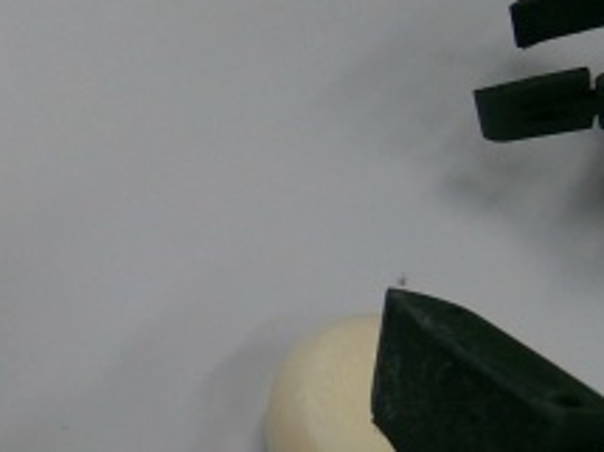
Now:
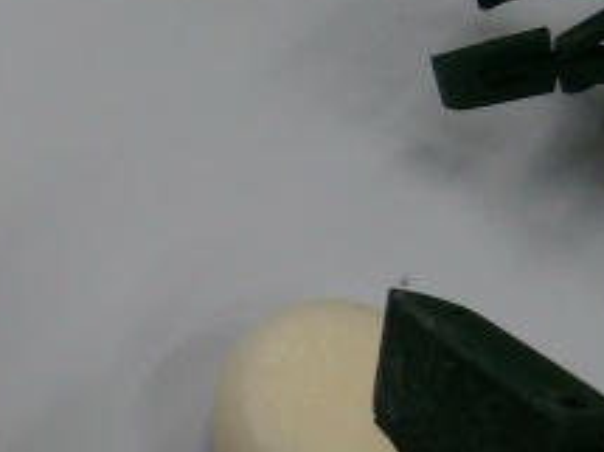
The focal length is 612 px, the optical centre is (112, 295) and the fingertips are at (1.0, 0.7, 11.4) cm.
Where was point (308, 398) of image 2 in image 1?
[361, 401]
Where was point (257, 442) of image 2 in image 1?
[314, 440]
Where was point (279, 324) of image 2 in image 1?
[331, 335]
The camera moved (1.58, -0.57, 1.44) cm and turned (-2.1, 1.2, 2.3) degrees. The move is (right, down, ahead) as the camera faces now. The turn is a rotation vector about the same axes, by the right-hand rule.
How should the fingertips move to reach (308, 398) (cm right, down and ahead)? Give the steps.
In image 1: (361, 401)
Lens distortion: small
Without the rotation = (361, 401) rotated by (2.1, -1.2, -2.3) degrees = (348, 368)
Parallax in x = 348 - 308 = 40 px
Pixels from centre = 348 - 112 = 236 px
Depth = (focal length · move right - pixels from centre · move ahead) / parallax = (612 · 1.58 - 236 · 1.44) / 40 = (966.96 - 339.84) / 40 = 627.12 / 40 = 15.7 cm
Right of the camera = (x - centre x) · depth / focal length = (308 - 112) · 15.7 / 612 = 5.0 cm
Down from the camera = (y - centre y) · depth / focal length = (398 - 295) · 15.7 / 612 = 2.6 cm
From the fingertips = (right, down, depth) - fingertips = (5.0, 2.6, 15.7) - (1.0, 0.7, 11.4) = (4.0, 1.9, 4.3) cm
Would closing now pinch that exact spot? no
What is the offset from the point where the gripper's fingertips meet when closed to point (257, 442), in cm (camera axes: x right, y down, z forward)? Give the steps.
In image 1: (314, 440)
Lens distortion: small
Without the rotation = (314, 440) rotated by (2.1, -1.2, -2.3) degrees = (304, 408)
Parallax in x = 304 - 257 = 47 px
Pixels from centre = 304 - 112 = 192 px
Depth = (focal length · move right - pixels from centre · move ahead) / parallax = (612 · 1.58 - 192 · 1.44) / 47 = (966.96 - 276.48) / 47 = 690.48 / 47 = 14.7 cm
Right of the camera = (x - centre x) · depth / focal length = (257 - 112) · 14.7 / 612 = 3.5 cm
Down from the camera = (y - centre y) · depth / focal length = (442 - 295) · 14.7 / 612 = 3.5 cm
From the fingertips = (right, down, depth) - fingertips = (3.5, 3.5, 14.7) - (1.0, 0.7, 11.4) = (2.5, 2.8, 3.3) cm
Would closing now pinch that exact spot? no
